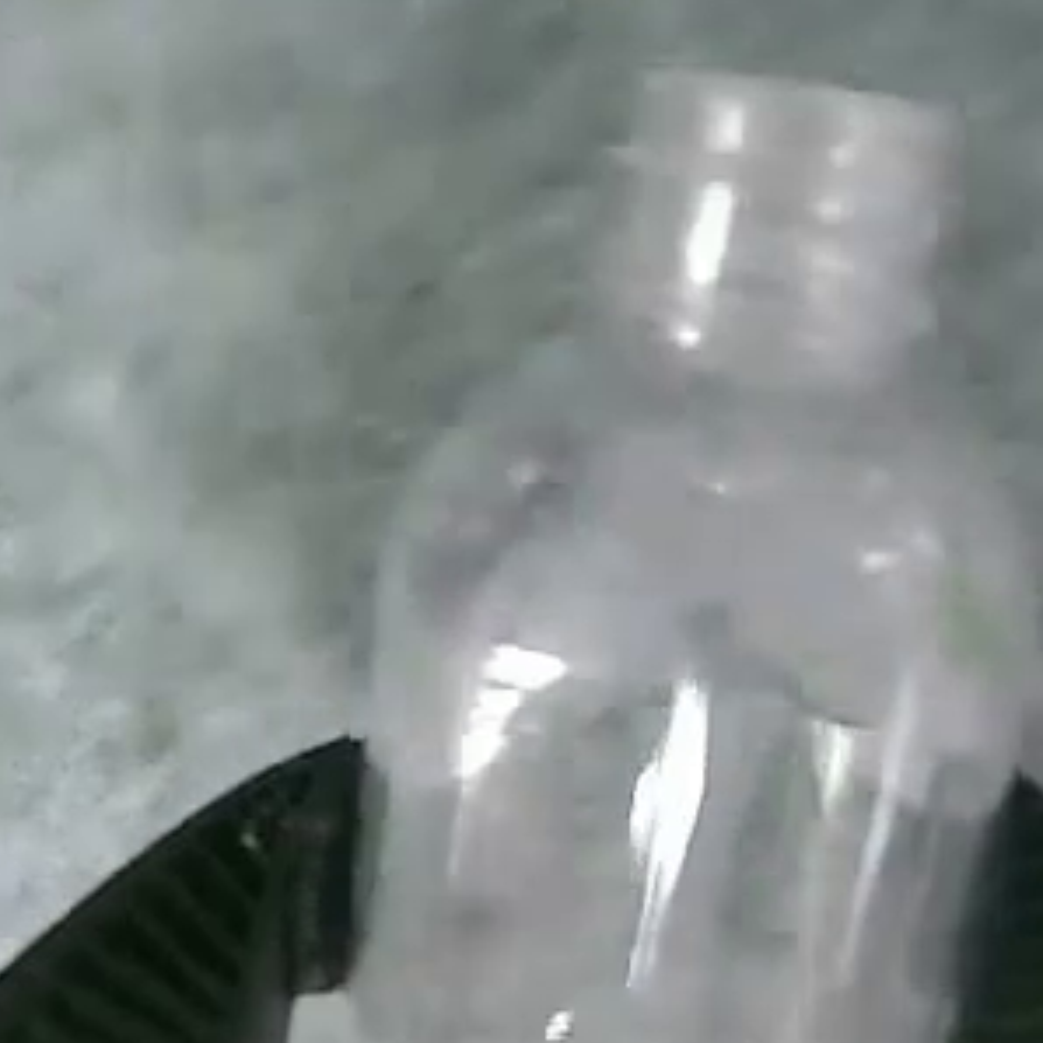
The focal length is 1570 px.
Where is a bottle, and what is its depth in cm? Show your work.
Pixel: (701, 659)
Edges: (373, 713), (1012, 759)
Size in pixels = sqrt((1012 - 373)^2 + (759 - 713)^2) = 641 px
Physical size: about 5.0 cm
Depth = focal length * physical size / size in pixels = 1570 * 5.0 / 641 = 12.2 cm
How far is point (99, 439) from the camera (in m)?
0.131
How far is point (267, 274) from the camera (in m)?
0.125
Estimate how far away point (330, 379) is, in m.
0.127
